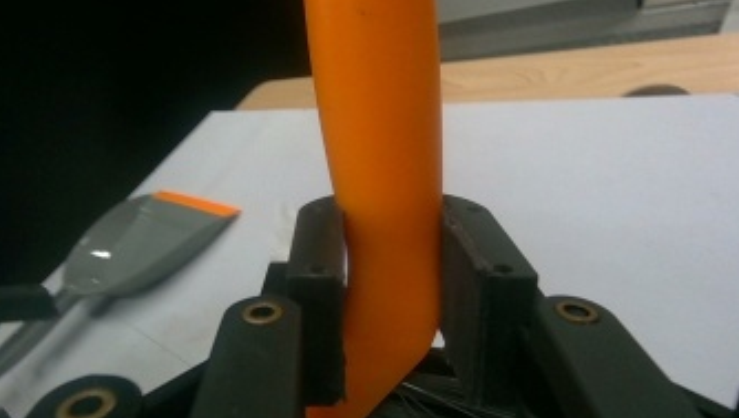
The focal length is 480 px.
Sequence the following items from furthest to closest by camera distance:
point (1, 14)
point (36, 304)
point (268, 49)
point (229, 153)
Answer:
point (268, 49), point (1, 14), point (229, 153), point (36, 304)

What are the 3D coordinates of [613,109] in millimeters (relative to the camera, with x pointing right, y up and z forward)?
(171, 70, 345)

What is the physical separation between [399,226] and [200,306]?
344 mm

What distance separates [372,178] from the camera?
90 millimetres

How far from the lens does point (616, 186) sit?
0.298 metres

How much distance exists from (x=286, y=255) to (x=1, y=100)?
56.7 centimetres

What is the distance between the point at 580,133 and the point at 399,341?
0.953ft

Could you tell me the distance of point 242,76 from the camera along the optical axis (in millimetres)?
949

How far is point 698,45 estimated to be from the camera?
0.380 meters

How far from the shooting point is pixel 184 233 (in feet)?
1.593

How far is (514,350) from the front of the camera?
0.078 metres

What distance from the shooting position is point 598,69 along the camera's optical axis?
0.413m

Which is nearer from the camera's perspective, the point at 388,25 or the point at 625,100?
the point at 388,25

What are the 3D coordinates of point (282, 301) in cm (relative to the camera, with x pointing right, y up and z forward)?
(-1.3, -1.4, 7.3)

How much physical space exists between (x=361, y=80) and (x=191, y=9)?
2.978 feet

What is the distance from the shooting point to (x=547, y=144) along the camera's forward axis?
13.71 inches

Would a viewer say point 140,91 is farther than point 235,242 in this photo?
Yes

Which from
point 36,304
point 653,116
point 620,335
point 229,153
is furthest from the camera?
point 229,153

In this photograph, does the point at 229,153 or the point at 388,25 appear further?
the point at 229,153

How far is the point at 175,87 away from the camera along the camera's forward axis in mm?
849

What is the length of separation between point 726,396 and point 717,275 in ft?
0.198

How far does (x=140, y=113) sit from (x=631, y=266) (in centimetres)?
78.7

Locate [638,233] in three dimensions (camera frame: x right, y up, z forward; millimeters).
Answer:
(147, -13, 269)
